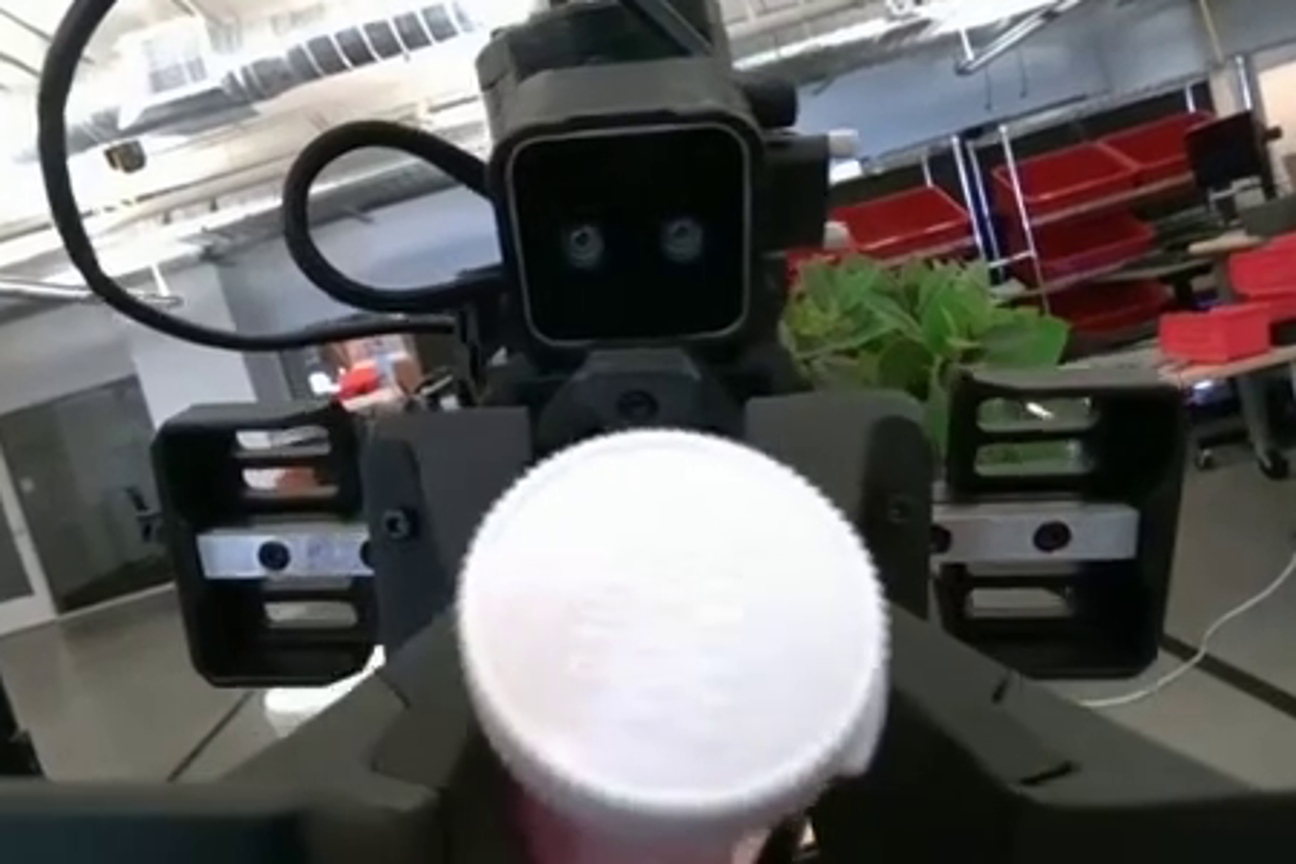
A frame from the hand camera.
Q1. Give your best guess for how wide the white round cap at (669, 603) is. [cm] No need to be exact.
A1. 3cm

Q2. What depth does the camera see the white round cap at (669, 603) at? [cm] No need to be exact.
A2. 6cm

